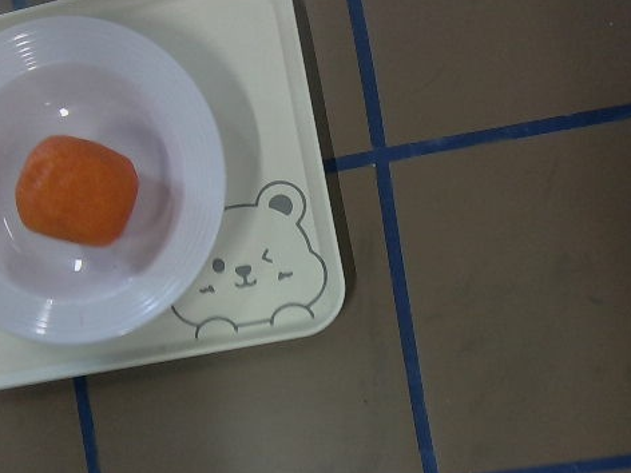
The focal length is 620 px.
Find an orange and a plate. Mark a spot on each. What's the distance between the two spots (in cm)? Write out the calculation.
Orange: pixel (76, 189), depth: about 40.3 cm
Plate: pixel (84, 78), depth: about 44.0 cm
Gap across the image: about 8.6 cm
Depth gap = 44.0 - 40.3 = 3.7 cm
Straight-line distance = sqrt(gap across the image^2 + depth gap^2) = sqrt(8.6^2 + 3.7^2) = 9.4 cm
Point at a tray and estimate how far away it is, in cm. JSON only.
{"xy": [227, 27], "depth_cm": 43.8}
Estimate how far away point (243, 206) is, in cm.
44.2
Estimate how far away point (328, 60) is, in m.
0.43
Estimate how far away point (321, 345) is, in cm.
44.2
